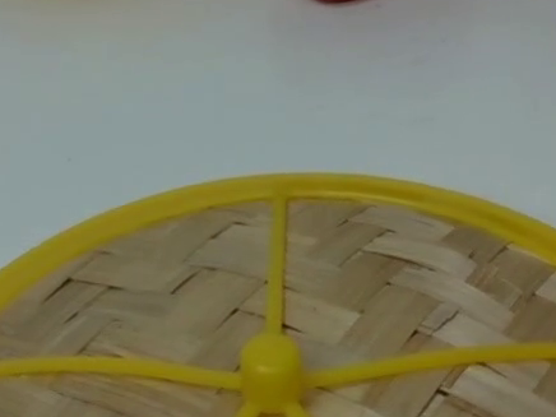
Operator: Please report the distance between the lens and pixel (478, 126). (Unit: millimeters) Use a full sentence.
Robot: From the viewpoint of this photo, pixel (478, 126) is 384 mm away.
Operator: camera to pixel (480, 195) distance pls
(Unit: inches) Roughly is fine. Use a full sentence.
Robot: Along the camera's viewing axis, pixel (480, 195) is 14 in out.
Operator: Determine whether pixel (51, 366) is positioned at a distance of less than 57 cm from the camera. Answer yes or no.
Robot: yes
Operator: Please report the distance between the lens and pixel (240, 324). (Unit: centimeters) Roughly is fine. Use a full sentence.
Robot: Seen from the camera, pixel (240, 324) lies at a depth of 29 cm.
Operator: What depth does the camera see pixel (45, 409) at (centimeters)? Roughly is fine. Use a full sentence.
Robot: In this image, the depth of pixel (45, 409) is roughly 28 cm.
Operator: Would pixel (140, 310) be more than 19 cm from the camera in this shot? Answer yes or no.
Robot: yes
